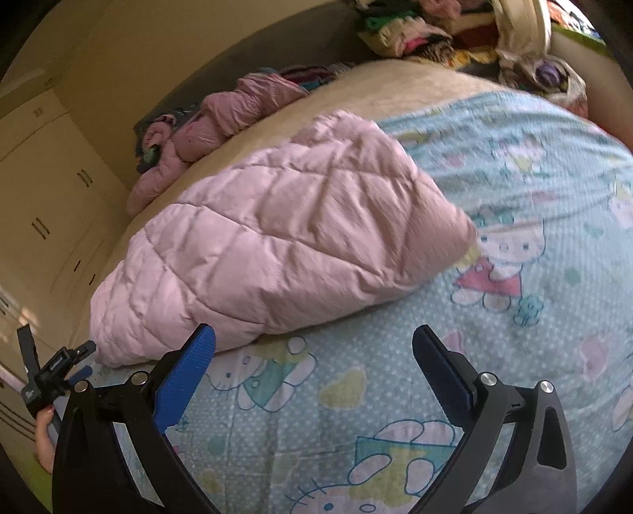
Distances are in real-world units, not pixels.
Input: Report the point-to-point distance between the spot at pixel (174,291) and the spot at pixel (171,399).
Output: Looks like 160 mm.
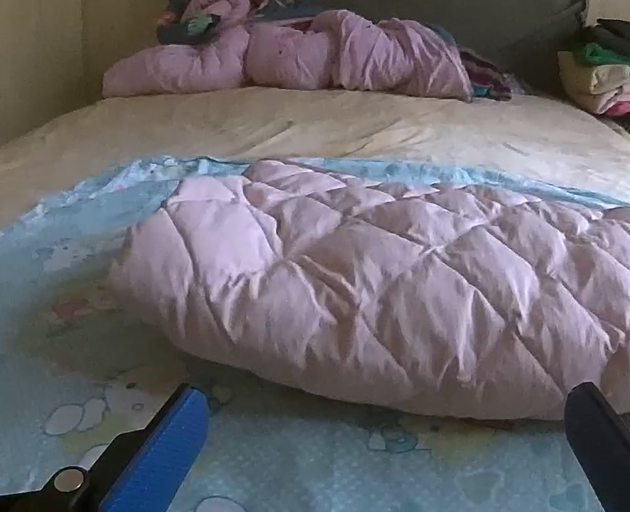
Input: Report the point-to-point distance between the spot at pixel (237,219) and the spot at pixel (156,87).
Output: Looks like 1355 mm.
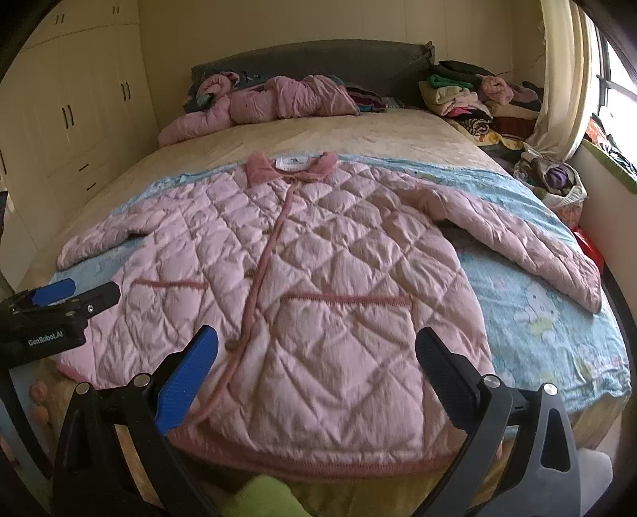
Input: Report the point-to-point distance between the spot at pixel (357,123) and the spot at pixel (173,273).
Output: Looks like 1095 mm.
